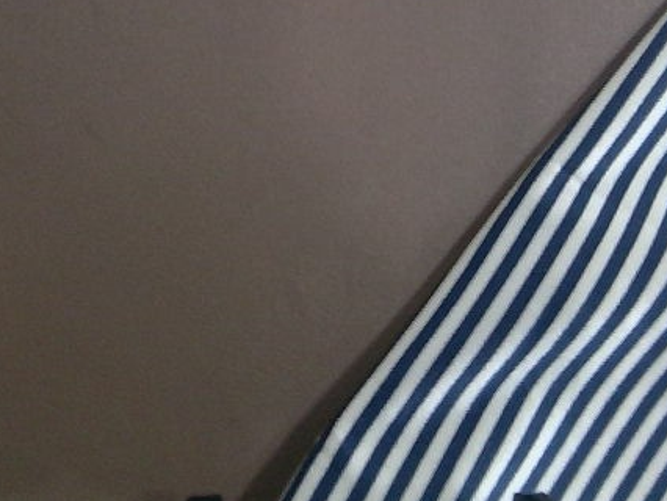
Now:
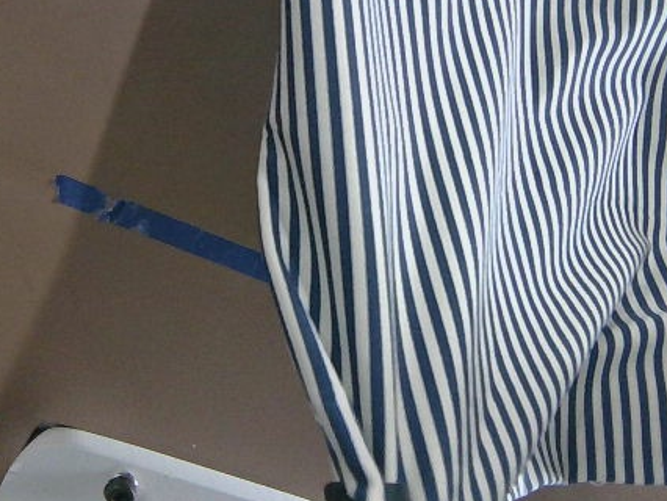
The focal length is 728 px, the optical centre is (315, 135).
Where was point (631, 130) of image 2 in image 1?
out of view
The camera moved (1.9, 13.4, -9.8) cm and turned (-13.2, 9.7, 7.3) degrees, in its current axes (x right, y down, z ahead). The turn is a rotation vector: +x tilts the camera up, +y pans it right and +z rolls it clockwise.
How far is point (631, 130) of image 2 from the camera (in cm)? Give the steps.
In image 1: out of view, so can't triangulate
Estimated depth ≈ 30.3 cm
